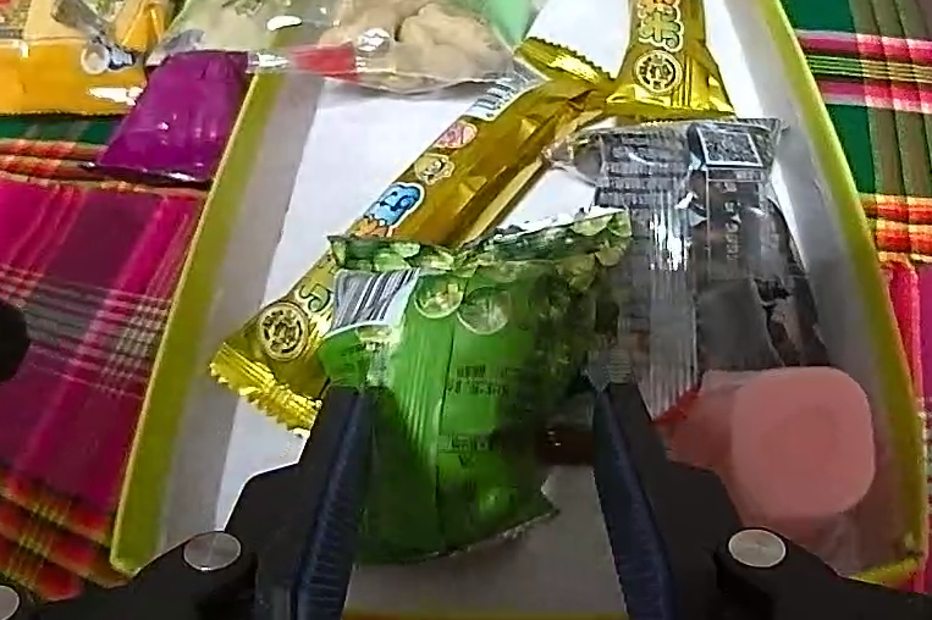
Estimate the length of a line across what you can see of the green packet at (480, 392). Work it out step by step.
Physical size ≈ 5.7 cm
Opposite edges: (467, 244), (493, 539)
Size in the image = √((493 − 467)² + (539 − 244)²) = 296 px
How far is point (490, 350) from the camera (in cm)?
13.0
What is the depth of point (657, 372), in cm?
15.2
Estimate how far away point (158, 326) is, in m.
0.21
